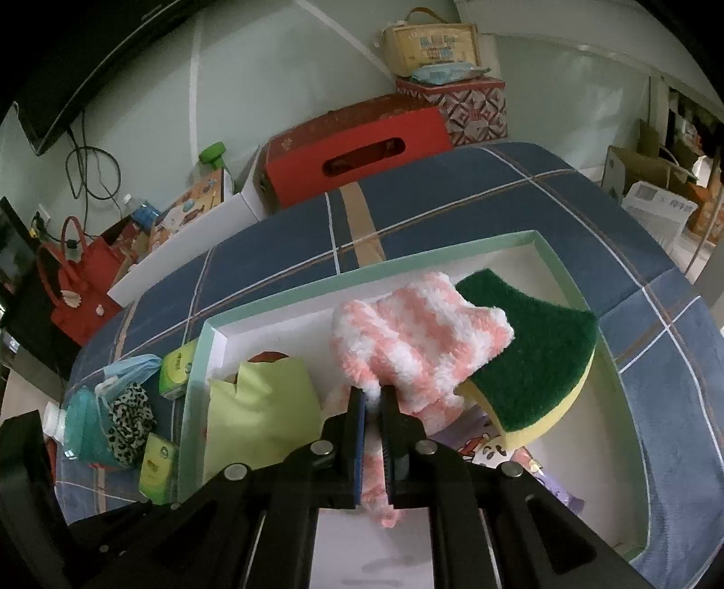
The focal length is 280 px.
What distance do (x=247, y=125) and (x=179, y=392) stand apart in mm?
626

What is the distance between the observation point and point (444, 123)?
39.5 centimetres

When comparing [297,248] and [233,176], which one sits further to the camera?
[233,176]

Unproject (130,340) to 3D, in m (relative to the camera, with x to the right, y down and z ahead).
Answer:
(-0.376, 0.032, 0.324)

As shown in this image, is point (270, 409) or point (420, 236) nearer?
point (270, 409)

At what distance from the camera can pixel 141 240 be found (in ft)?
1.823

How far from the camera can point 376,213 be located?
0.287 meters

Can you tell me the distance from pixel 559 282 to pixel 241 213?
0.440 meters

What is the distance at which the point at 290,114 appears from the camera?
0.521 metres

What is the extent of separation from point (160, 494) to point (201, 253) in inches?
15.57

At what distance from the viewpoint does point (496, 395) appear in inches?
4.18

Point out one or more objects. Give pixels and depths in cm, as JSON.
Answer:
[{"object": "pink-and-white fluffy cloth", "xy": [407, 335], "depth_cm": 12.1}]

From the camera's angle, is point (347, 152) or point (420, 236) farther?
point (347, 152)

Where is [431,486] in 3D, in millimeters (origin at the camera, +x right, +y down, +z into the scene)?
(17, 44, 63)

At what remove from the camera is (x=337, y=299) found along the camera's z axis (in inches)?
8.53

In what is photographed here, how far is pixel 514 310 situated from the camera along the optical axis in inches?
5.07

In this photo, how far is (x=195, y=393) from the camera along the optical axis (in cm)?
19.1

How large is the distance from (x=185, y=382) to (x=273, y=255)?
0.170 meters
